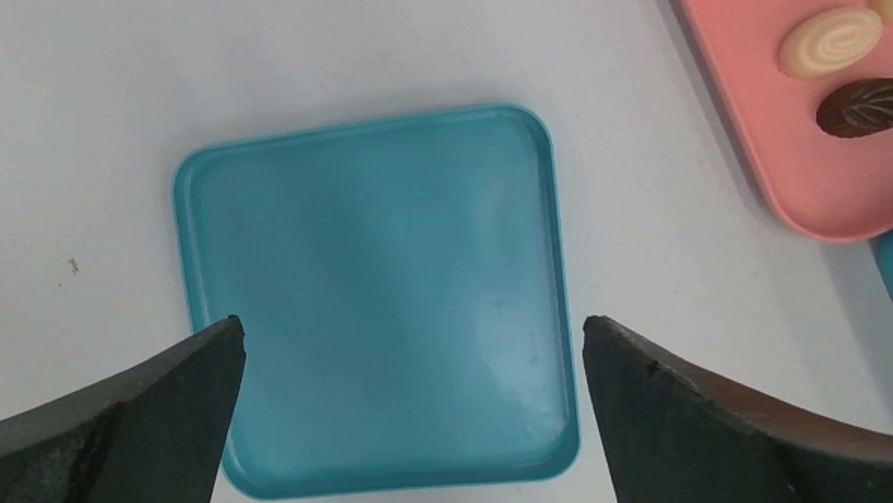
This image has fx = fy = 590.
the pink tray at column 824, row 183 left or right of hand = right
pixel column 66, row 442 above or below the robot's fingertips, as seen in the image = below
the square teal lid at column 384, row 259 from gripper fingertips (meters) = 0.148
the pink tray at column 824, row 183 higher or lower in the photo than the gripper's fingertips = higher
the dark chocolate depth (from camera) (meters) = 0.252
